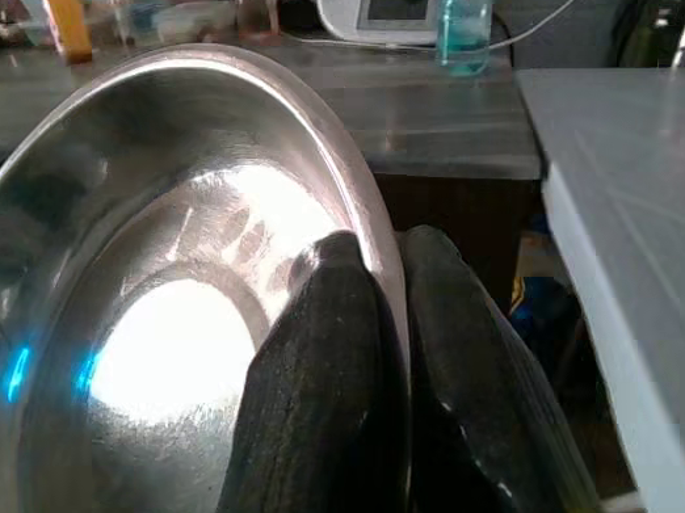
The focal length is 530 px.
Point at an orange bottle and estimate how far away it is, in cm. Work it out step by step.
Pixel: (61, 5)
Endpoints: (49, 15), (82, 5)
Span in the image = sqrt((82 - 49)**2 + (15 - 5)**2) = 34 px
Real span ~ 5.1 cm
Distance from the camera = focal length * real span / span in the image = 530 * 5.1 / 34 = 79.5 cm
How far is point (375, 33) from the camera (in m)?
0.791
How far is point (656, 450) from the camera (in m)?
0.211
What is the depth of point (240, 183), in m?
0.149
